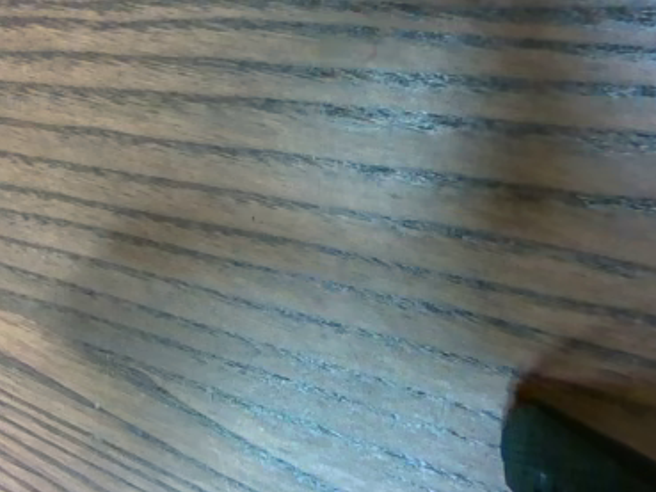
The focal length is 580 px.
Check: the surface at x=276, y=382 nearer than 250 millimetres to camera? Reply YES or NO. YES.
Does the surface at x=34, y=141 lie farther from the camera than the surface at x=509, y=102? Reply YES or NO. YES.
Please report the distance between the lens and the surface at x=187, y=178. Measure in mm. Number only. 107
